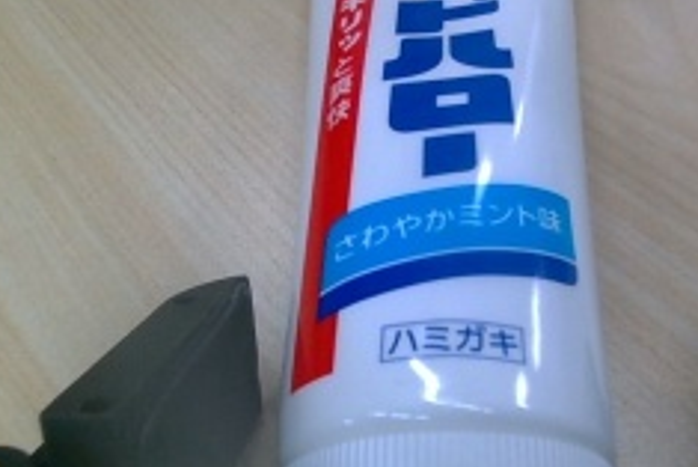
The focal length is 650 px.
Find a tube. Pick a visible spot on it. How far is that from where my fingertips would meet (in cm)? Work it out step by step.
Where the fingertips would meet: at (498, 313), depth ≈ 11.2 cm
Tube: at (449, 245), depth ≈ 7.4 cm
Forward = object depth - fingertip depth = 7.4 - 11.2 = -3.8 cm
Right of the fingertips ≈ -0.9 cm
Down from the fingertips ≈ -1.0 cm
Straight-line distance = sqrt(forward^2 + right^2 + down^2) = sqrt((-3.8)^2 + (-0.9)^2 + (-1.0)^2) = 4.0 cm
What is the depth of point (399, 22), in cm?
10.8
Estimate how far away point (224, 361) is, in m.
0.080
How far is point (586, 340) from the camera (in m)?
0.075
